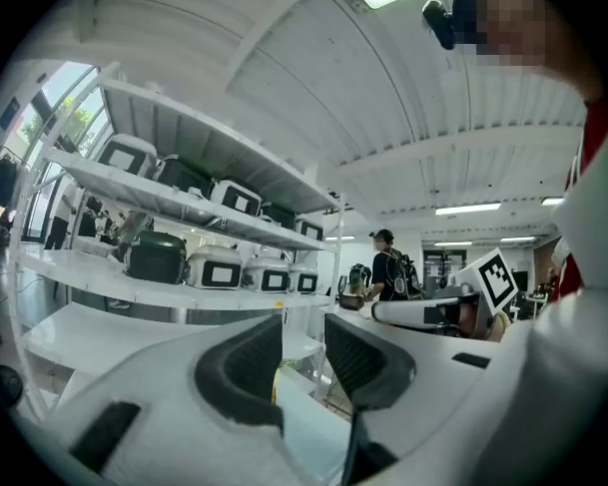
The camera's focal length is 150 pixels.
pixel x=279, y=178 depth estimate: 1.061 m
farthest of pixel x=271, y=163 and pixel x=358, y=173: Pixel x=358, y=173
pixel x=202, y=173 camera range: 0.668 m
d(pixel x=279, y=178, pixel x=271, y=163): 0.188 m
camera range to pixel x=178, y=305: 0.483 m
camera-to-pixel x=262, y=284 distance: 0.962 m
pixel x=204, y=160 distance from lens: 0.887 m
